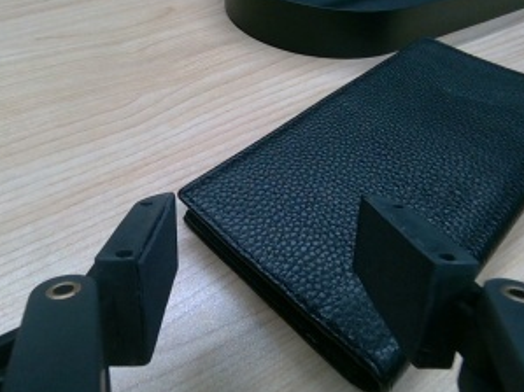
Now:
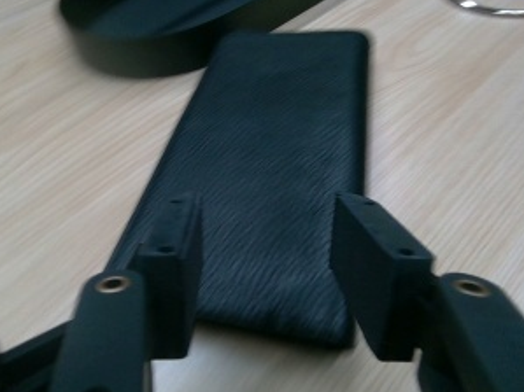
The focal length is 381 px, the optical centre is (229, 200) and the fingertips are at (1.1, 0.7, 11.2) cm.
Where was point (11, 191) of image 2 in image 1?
[166, 129]
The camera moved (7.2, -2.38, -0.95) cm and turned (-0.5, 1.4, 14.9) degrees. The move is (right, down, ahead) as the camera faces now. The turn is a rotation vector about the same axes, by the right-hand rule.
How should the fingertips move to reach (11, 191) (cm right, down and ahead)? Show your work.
In image 1: (166, 129)
Lens distortion: small
Without the rotation = (166, 129) rotated by (0.5, -1.4, -14.9) degrees = (140, 145)
Parallax in x = 140 − 11 = 129 px
Pixels from centre = 140 − 229 = -89 px
Depth = (focal length × move right − pixels from centre × move ahead) ÷ parallax = (381 × 7.2 − (-89) × (-0.95)) ÷ 129 = (2743.2 − 84.55) ÷ 129 = 2658.65 ÷ 129 = 20.6 cm
Right of the camera = (x − centre x) × depth ÷ focal length = (11 − 229) × 20.6 ÷ 381 = -11.8 cm
Down from the camera = (y − centre y) × depth ÷ focal length = (191 − 200) × 20.6 ÷ 381 = -0.5 cm
Offset = (right, down, depth) − fingertips = (-11.8, -0.5, 20.6) − (1.1, 0.7, 11.2) = (-12.9, -1.2, 9.4) cm
Is that point where the fingertips would close? no
